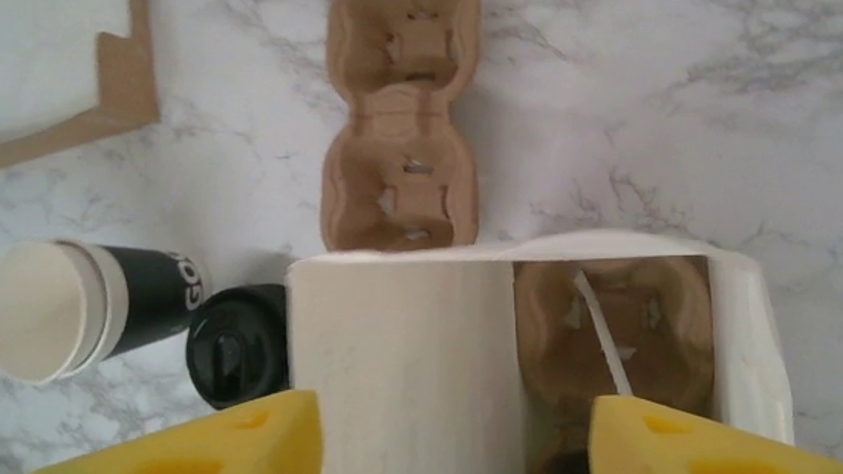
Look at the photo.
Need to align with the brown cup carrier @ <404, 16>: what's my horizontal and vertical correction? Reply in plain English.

In the wrist camera view, aligning the jaws with the brown cup carrier @ <404, 16> takes a move of 40 millimeters to the left and 6 millimeters up.

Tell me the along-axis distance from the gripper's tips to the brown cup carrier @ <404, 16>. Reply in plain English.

Ignoring sideways offset, the brown cup carrier @ <404, 16> is ahead of the fingertips along the gripper's axis by 372 millimeters.

